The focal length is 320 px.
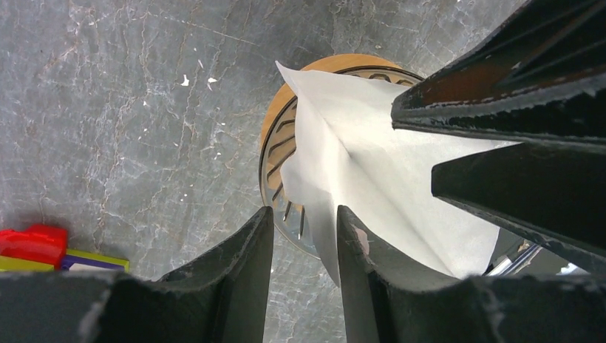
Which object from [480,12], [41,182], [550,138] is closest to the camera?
[550,138]

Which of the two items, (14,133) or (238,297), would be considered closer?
(238,297)

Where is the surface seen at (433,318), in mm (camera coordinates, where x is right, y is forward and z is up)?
(18, 43, -20)

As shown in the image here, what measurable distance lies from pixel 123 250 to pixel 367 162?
12.90 inches

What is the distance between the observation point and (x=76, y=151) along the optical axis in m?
0.325

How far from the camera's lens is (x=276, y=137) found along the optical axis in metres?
0.158

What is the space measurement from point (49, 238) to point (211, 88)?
23.0 centimetres

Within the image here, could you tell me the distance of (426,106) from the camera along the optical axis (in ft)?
0.288

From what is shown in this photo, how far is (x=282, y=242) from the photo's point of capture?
36.5 centimetres

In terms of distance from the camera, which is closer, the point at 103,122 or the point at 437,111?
the point at 437,111

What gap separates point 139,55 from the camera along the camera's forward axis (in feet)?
0.966

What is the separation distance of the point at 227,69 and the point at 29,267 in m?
0.285

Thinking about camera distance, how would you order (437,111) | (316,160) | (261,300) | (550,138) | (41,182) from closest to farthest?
(550,138)
(437,111)
(261,300)
(316,160)
(41,182)

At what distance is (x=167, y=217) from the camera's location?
1.154ft

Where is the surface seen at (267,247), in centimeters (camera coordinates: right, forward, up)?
(-1.3, 12.0, -2.9)

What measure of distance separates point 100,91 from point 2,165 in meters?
0.136

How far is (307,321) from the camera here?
15.96 inches

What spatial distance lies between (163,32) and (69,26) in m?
0.083

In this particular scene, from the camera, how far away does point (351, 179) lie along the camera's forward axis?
16.1 centimetres

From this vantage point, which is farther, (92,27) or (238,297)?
(92,27)

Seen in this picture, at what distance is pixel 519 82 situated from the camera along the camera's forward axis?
0.223 ft

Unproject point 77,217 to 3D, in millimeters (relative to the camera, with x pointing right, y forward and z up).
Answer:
(-246, 350, -51)

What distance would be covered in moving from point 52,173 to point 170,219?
0.126 m
